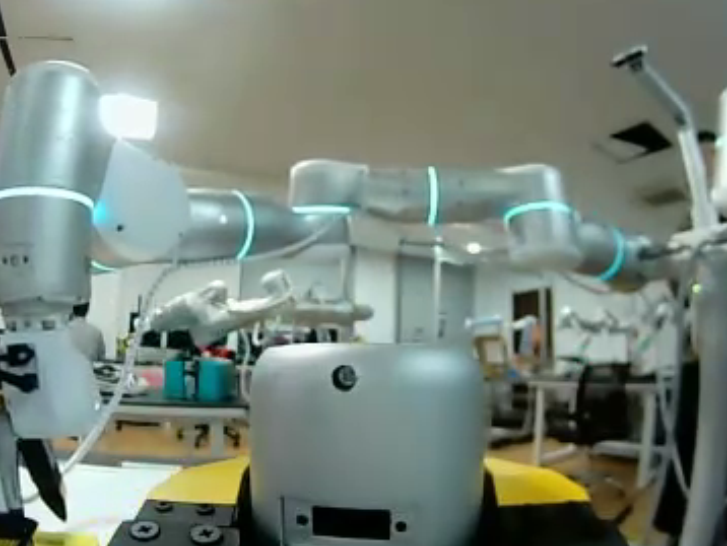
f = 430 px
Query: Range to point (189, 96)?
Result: 271.6 centimetres or so.
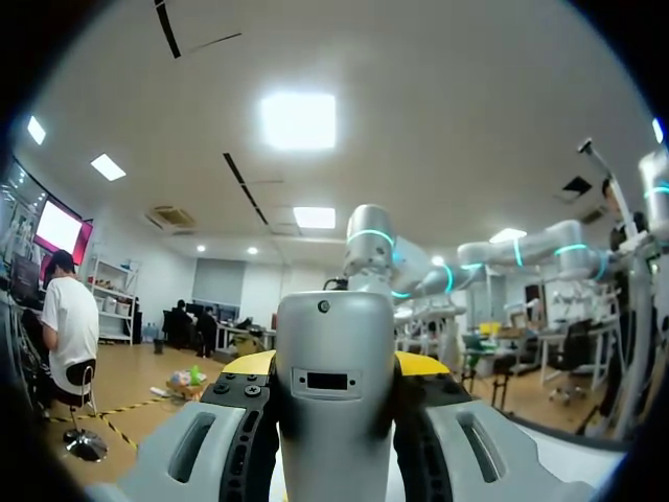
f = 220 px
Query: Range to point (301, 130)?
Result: 168.7 centimetres or so.
